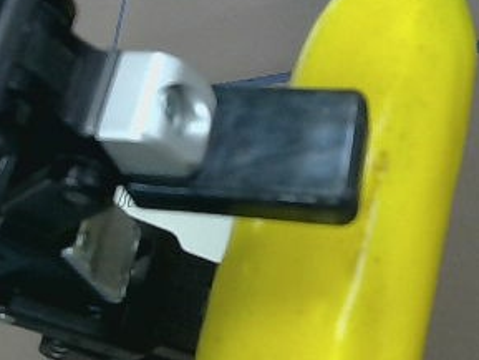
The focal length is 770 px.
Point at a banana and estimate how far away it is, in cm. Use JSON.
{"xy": [314, 335], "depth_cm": 13.3}
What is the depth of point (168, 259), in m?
0.236
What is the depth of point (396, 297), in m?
0.137
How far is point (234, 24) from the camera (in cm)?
82.6
